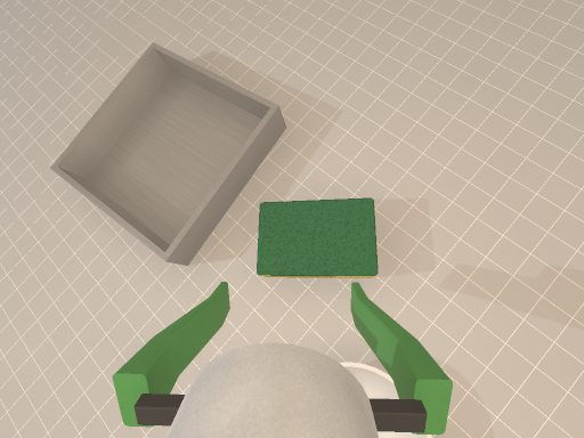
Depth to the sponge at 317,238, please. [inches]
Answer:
That's 9.2 in.
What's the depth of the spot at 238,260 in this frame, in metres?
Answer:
That's 0.272 m.
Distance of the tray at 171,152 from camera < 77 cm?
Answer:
yes
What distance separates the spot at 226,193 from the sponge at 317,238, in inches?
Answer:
Just about 3.8 in.
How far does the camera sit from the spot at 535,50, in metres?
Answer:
Roughly 0.272 m.
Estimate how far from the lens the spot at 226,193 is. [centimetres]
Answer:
Roughly 26.8 cm.
